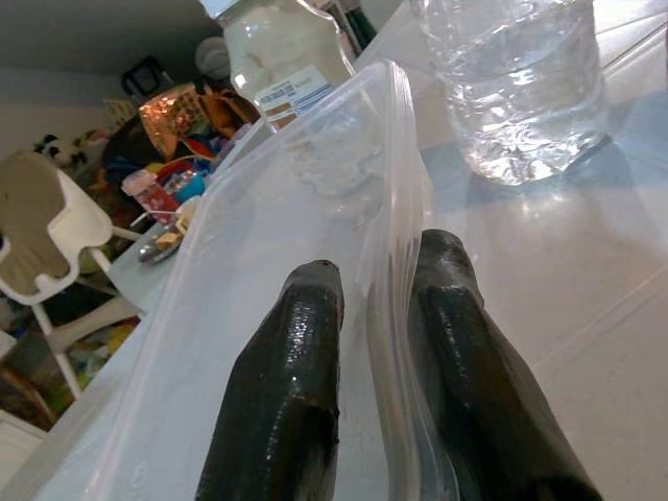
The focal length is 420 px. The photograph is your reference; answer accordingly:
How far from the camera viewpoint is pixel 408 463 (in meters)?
0.070

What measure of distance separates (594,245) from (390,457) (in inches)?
4.56

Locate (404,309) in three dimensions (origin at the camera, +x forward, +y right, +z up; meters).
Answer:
(0.081, 0.014, -0.012)

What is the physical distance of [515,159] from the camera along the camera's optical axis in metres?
0.180

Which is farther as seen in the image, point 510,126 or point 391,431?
point 510,126

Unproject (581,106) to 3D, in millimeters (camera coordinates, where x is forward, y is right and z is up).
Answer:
(167, 98, 56)

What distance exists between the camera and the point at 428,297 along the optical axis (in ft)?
0.234

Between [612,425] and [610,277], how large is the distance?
1.95 inches

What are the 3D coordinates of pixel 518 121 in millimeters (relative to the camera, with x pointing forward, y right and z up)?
(170, 74, 51)

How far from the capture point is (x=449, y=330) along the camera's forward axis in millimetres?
65

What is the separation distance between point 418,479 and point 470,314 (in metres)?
0.028

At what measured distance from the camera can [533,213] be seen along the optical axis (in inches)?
6.82

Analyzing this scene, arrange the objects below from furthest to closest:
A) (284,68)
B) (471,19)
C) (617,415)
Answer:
(284,68) > (471,19) > (617,415)

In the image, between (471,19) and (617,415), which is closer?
(617,415)

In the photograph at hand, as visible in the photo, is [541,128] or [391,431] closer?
[391,431]

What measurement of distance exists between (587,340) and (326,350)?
98 millimetres

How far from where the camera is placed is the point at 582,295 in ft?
0.446

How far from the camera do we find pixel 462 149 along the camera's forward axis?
19.0 cm

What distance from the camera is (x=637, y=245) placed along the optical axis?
0.139 metres

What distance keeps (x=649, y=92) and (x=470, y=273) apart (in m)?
0.175

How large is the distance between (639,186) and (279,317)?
0.501 feet

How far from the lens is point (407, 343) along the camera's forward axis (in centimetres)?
7.7

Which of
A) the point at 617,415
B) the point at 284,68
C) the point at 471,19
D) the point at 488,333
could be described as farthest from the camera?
the point at 284,68
